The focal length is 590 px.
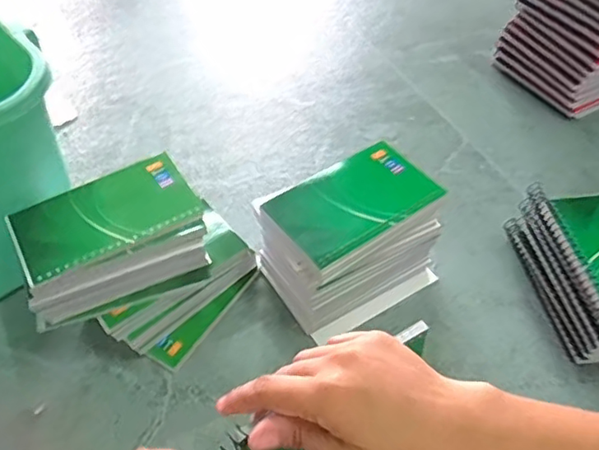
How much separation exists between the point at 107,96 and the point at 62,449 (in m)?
0.440

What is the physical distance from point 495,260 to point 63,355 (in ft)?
1.285

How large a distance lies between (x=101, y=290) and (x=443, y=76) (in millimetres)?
508

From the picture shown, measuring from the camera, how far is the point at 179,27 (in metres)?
0.838

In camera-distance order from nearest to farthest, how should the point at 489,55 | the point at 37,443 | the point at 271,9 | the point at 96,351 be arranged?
the point at 37,443 → the point at 96,351 → the point at 489,55 → the point at 271,9

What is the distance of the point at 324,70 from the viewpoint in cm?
75.5

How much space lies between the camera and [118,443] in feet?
1.437

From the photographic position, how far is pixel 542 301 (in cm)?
51.5

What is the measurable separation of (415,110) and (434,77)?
7.7 cm

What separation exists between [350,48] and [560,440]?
0.610m

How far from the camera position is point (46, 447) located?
436 millimetres

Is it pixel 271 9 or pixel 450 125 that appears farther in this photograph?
pixel 271 9

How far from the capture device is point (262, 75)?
740mm

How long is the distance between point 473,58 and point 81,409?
0.619 metres

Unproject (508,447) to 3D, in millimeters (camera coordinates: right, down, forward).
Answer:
(102, 109, 286)

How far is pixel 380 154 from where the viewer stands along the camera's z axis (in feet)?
1.652

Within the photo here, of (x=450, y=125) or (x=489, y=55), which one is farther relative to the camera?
(x=489, y=55)

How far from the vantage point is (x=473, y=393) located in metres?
0.305

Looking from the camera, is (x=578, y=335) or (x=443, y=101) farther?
(x=443, y=101)

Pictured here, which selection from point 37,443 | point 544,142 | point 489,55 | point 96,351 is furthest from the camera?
point 489,55

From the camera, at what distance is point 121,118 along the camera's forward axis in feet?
2.283

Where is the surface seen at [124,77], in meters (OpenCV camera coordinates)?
(-0.223, -0.188, 0.745)

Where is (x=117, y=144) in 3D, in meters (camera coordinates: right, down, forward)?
(-0.209, -0.092, 0.670)
